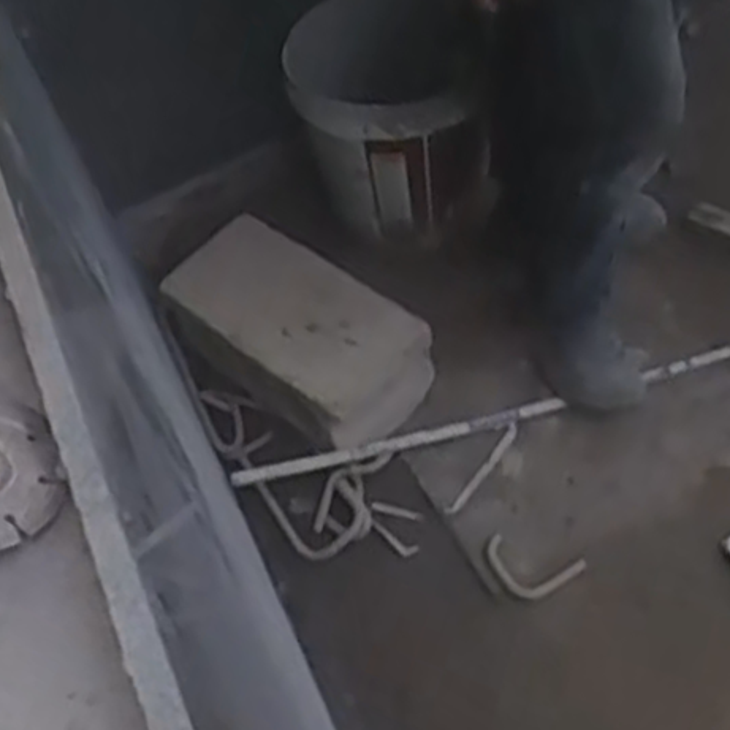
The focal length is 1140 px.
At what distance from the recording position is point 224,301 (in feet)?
4.952

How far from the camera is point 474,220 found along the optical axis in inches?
62.72

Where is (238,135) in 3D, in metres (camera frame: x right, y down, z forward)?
(-0.174, -0.316, 1.554)

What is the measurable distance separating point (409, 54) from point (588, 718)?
82.6 centimetres

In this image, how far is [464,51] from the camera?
1327 mm

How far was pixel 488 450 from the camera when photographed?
4.964ft

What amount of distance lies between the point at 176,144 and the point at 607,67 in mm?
642

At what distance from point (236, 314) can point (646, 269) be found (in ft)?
1.822

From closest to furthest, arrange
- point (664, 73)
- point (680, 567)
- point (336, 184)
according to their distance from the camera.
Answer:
point (664, 73) → point (680, 567) → point (336, 184)

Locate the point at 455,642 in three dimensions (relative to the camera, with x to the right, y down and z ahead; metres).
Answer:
(0.112, 0.347, 1.446)

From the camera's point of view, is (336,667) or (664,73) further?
(336,667)

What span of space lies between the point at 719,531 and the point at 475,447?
0.316 metres

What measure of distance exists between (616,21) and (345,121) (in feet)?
1.468

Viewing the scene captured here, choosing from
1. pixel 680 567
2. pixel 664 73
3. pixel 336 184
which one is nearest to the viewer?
pixel 664 73

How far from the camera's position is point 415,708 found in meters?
1.480

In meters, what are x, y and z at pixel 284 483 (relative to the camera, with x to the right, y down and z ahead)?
(-0.107, 0.157, 1.505)

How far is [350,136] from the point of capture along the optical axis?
1502 millimetres

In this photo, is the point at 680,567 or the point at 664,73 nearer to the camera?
the point at 664,73

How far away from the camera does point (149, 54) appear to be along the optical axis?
4.837 feet

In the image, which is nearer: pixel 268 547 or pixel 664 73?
pixel 664 73

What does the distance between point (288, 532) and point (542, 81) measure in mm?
653

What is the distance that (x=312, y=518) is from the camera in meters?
1.502

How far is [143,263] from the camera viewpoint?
5.715 ft
